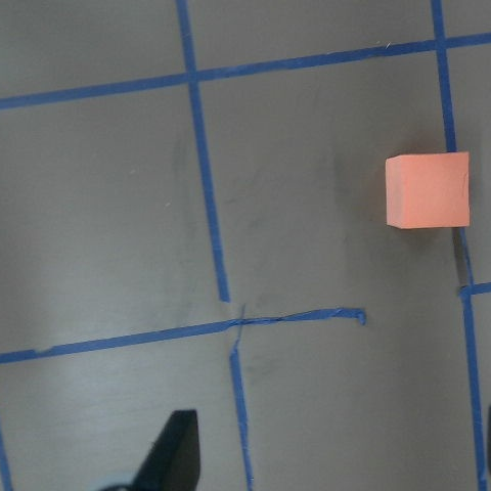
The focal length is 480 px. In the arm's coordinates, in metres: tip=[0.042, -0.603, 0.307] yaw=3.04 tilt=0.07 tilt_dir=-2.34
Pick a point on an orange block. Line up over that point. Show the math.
Orange block: pixel (427, 184)
Going straight down, the gripper lands at: (305, 291)
Error right in the picture ≈ 0.105 m
Error up in the picture ≈ 0.098 m
Picture right, in the arm's axes = (cos(yaw), sin(yaw)) = (cos(3.04), sin(3.04)) = (-0.995, 0.101)
Picture up, in the arm's axes = (-sin(yaw), cos(yaw)) = (-0.101, -0.995)
Move = error right × picture right + error up × picture up = 0.105 × (-0.995, 0.101) + 0.098 × (-0.101, -0.995) = (-0.114, -0.087) m
New position = tip + move = (0.042, -0.603) + (-0.114, -0.087) = (-0.072, -0.690) m
Distance to move = √((-0.114)² + (-0.087)²) = 0.143 m
Lined up already (within 0.02 m)? 0.143 ≥ 0.02, so no
